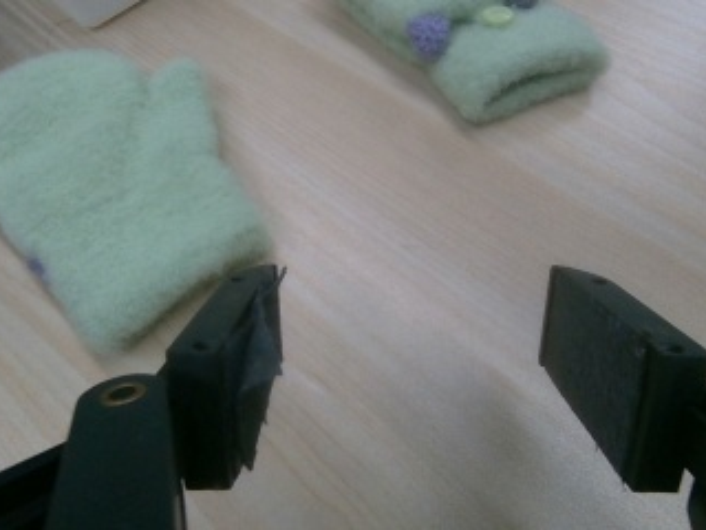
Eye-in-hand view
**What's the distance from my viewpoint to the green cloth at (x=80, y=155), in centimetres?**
About 15.7 centimetres.

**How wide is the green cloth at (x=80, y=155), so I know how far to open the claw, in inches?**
About 3.0 inches.

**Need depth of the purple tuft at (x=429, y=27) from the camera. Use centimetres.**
About 16.6 centimetres.

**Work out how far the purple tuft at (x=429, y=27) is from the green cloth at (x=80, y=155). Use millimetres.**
About 125 millimetres.

